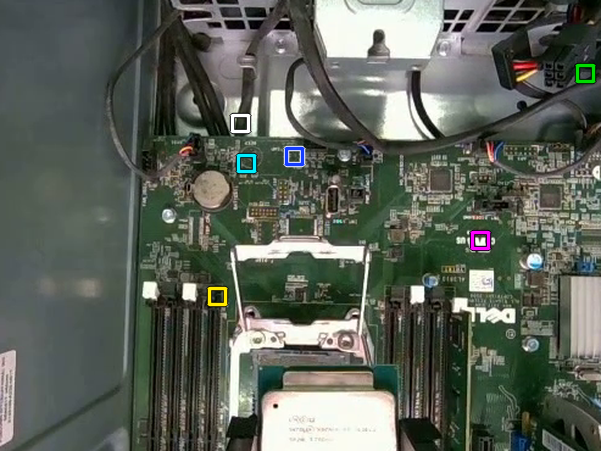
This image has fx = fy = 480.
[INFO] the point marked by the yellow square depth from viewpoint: 256 millimetres
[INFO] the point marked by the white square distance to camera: 278 millimetres
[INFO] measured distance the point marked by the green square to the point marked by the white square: 188 millimetres
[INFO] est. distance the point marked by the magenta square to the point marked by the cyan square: 132 millimetres
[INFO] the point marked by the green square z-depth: 257 millimetres
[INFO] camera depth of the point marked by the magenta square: 256 millimetres
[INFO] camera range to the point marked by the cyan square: 265 millimetres
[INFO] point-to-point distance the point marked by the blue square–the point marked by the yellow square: 86 millimetres
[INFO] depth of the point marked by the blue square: 264 millimetres
